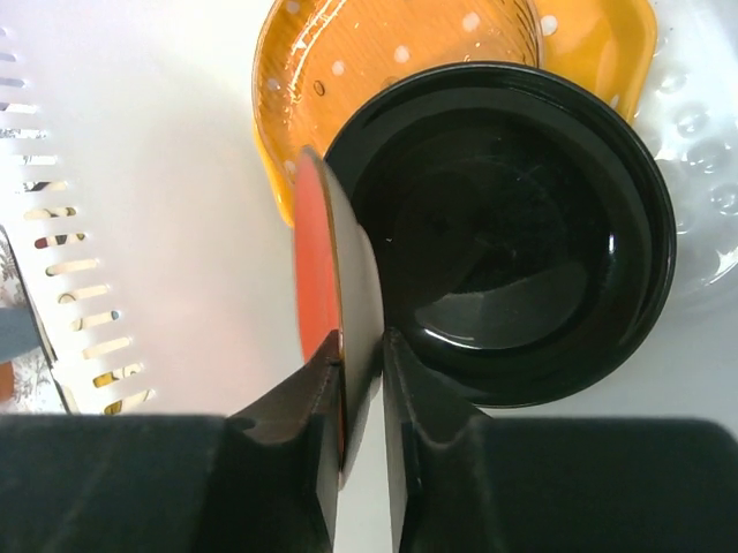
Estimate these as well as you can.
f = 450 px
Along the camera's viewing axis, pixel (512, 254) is 193 millimetres out.
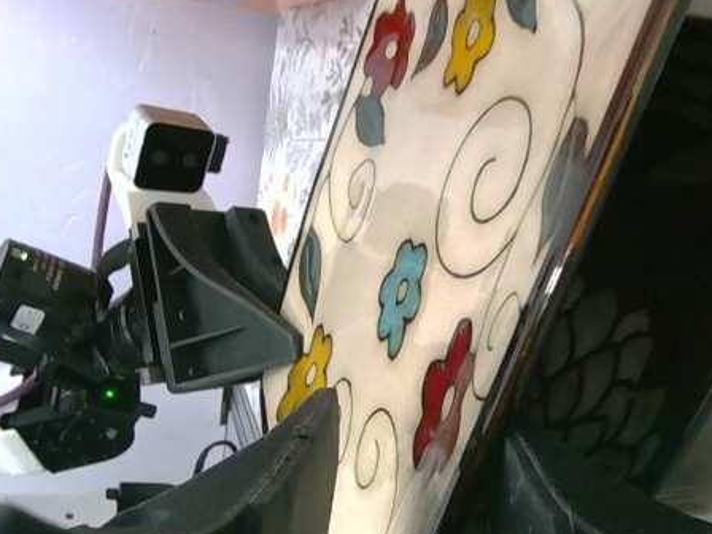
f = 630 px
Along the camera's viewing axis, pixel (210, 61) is 772 millimetres out.
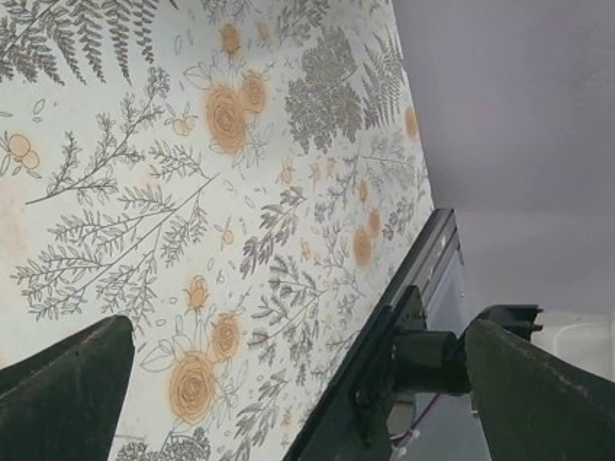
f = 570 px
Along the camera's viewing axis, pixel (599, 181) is 705 millimetres out.
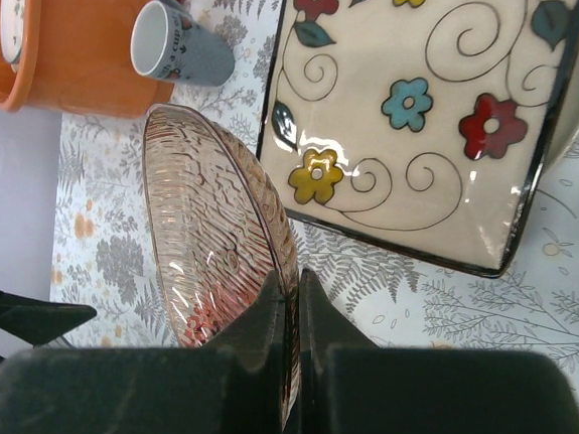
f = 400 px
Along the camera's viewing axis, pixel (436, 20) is 249 millimetres out.
